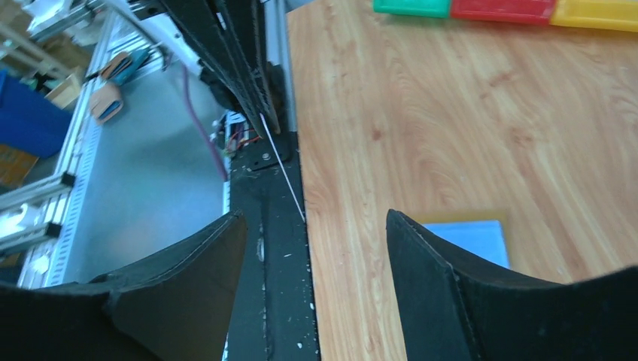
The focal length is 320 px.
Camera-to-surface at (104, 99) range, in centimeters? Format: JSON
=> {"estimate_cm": 72.3}
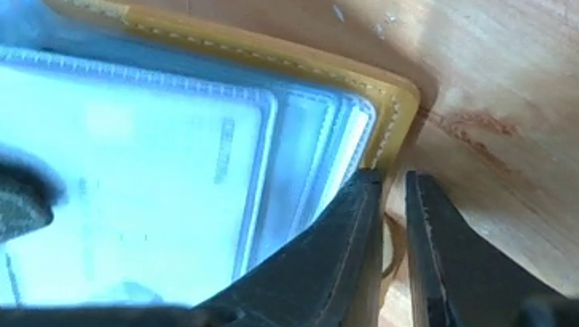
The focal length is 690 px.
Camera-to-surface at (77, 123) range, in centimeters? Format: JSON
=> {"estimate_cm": 13.7}
